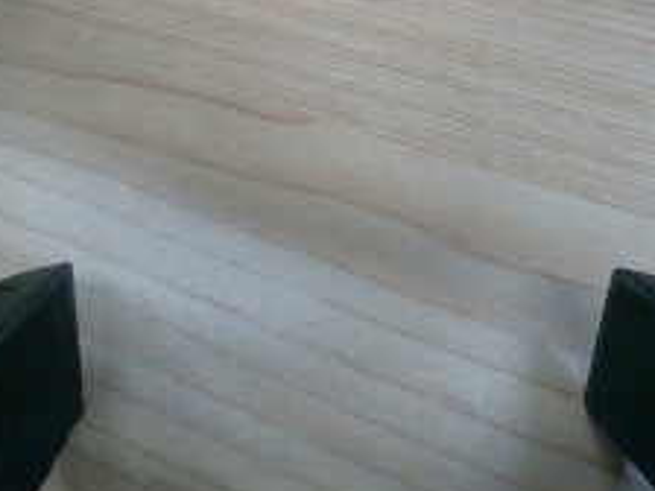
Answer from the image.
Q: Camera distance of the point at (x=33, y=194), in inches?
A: 4.6
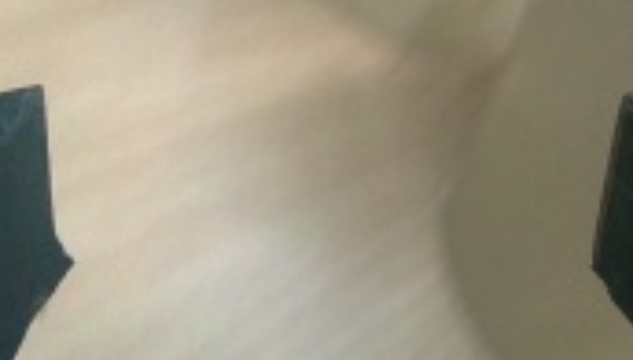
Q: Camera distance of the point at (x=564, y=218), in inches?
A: 8.0
